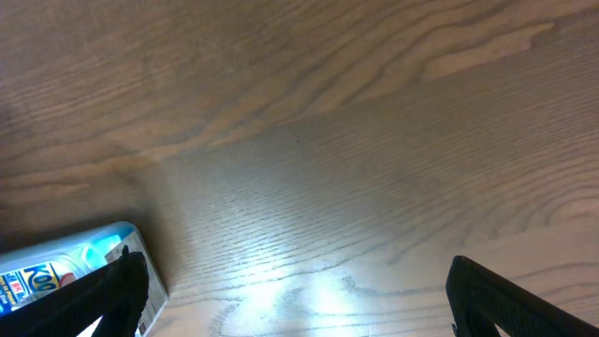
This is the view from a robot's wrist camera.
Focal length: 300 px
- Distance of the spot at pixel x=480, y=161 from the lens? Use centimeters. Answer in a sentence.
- From the viewpoint of this photo, the spot at pixel x=480, y=161 is 30.0 cm away.
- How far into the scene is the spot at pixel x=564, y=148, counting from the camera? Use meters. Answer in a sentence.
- Seen from the camera, the spot at pixel x=564, y=148 lies at a depth of 0.292 m.
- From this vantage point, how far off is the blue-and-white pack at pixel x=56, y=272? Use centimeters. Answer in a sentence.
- The blue-and-white pack at pixel x=56, y=272 has a depth from the camera of 31.3 cm.
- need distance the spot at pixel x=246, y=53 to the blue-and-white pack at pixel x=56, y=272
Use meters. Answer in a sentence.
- A string stretched from the spot at pixel x=246, y=53 to the blue-and-white pack at pixel x=56, y=272 would measure 0.299 m.
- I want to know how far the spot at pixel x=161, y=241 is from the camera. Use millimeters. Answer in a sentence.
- Along the camera's viewing axis, the spot at pixel x=161, y=241 is 338 mm out.
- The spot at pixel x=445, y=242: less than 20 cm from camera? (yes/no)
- No.
